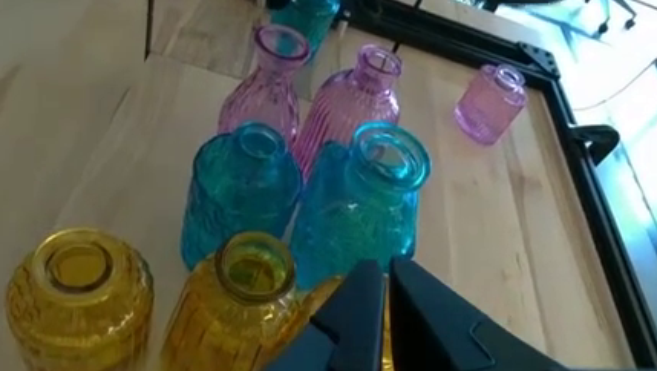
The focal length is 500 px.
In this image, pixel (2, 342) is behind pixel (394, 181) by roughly 45 mm.
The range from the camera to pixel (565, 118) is 664 mm.
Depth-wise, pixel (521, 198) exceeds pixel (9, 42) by 93 mm.
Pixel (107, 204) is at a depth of 335 mm.
